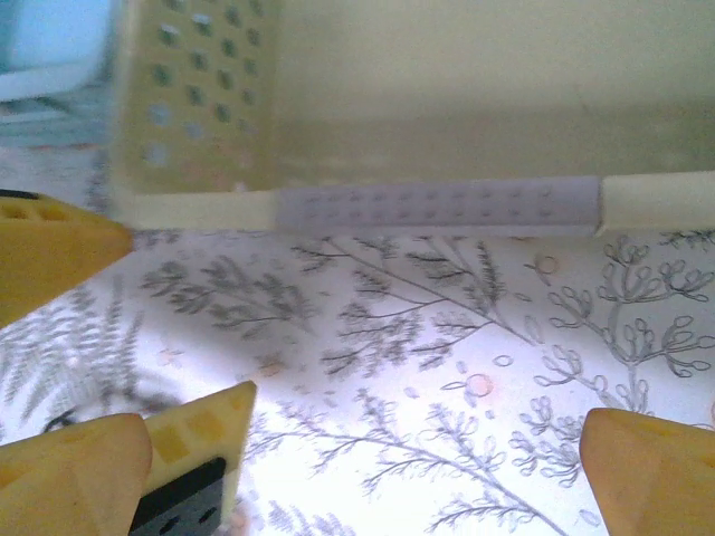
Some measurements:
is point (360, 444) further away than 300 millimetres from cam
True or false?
false
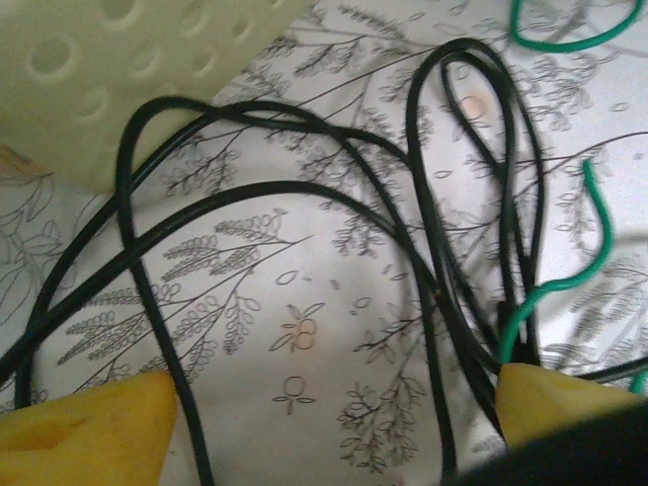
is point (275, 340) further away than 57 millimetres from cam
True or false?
true
